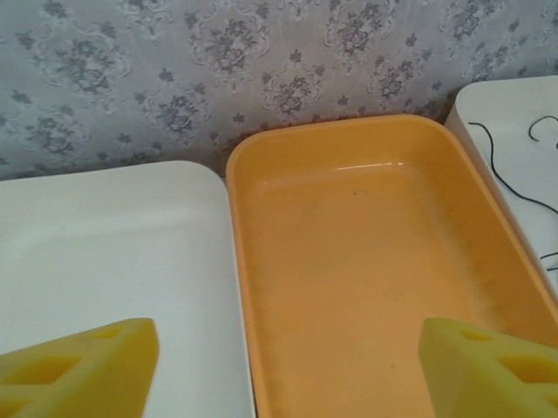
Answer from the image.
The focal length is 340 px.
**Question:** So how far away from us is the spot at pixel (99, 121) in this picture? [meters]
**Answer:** 0.314 m, roughly.

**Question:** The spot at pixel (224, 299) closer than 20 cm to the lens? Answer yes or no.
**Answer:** no

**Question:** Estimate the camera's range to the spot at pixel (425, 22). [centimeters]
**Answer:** 31.4 cm, roughly.

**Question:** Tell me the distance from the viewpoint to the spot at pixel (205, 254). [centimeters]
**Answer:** Its depth is about 36.0 cm.

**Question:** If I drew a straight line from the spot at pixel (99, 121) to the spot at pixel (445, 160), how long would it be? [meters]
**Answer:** Roughly 0.351 m in a straight line.

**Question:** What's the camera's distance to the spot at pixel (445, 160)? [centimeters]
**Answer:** I'd estimate 37.0 cm.

